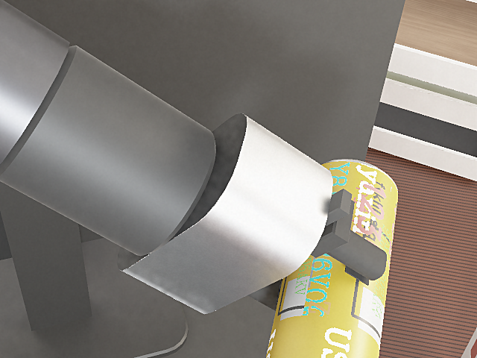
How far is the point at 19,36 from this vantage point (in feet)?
1.003

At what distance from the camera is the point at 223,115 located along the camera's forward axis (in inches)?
24.19

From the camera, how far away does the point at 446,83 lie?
1.645m

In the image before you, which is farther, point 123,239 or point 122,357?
point 122,357

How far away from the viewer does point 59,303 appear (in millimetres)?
679

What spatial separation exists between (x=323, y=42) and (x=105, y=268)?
31.4cm

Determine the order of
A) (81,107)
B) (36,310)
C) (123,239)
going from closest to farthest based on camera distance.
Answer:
(81,107), (123,239), (36,310)

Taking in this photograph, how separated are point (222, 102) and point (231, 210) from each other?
296 millimetres

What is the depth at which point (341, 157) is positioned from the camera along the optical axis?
0.702 meters

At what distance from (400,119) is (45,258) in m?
1.568

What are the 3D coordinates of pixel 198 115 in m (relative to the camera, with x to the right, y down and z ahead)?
(-0.031, -0.050, 0.605)

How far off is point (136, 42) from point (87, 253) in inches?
11.37

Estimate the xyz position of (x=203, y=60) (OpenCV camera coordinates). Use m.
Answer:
(-0.026, -0.087, 0.567)

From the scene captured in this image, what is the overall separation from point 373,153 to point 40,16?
1571 millimetres

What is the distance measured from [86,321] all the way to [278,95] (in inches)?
10.85

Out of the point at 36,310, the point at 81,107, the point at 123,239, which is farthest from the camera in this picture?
the point at 36,310

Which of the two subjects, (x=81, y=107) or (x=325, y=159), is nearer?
(x=81, y=107)

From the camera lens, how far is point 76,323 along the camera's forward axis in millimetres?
704

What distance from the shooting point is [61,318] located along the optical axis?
0.697 m

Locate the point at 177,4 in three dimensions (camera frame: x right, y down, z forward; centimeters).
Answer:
(-4.1, -11.8, 52.4)

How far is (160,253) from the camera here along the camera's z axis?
34.8 centimetres

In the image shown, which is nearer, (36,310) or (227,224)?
(227,224)

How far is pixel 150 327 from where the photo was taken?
705mm
